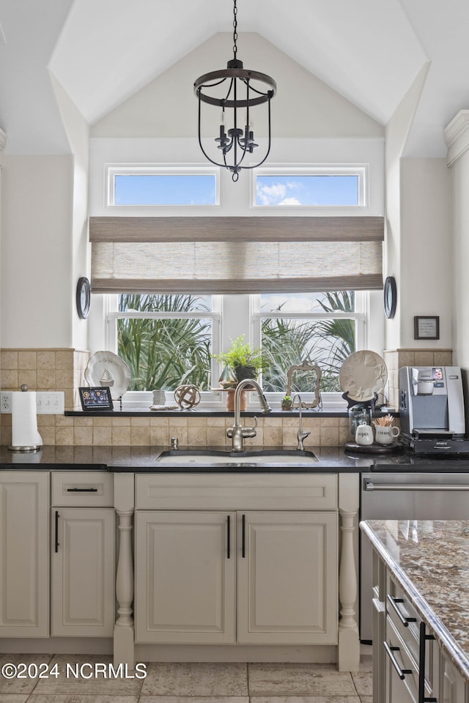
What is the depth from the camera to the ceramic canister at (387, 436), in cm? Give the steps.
Edges: (374, 434), (399, 434)
True span parallel to the image plane: about 13.2 cm
Span in the image = 399 - 374 = 25 px
Focal length: about 590 px
Distance from the camera = focal length * true span / span in the image = 590 * 13.2 / 25 = 311.5 cm
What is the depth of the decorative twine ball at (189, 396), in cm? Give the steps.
Edges: (174, 396), (200, 396)
True span parallel to the image plane: about 15.7 cm
Span in the image = 200 - 174 = 26 px
Distance from the camera = focal length * true span / span in the image = 590 * 15.7 / 26 = 356.3 cm
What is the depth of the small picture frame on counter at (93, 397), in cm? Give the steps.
Edges: (79, 399), (112, 399)
True span parallel to the image plane: about 18.6 cm
Span in the image = 112 - 79 = 33 px
Distance from the camera = focal length * true span / span in the image = 590 * 18.6 / 33 = 332.5 cm
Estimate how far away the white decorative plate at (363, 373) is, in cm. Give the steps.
Edges: (363, 350), (363, 402)
True span parallel to the image plane: about 30.5 cm
Span in the image = 402 - 350 = 52 px
Distance from the camera = focal length * true span / span in the image = 590 * 30.5 / 52 = 346.1 cm
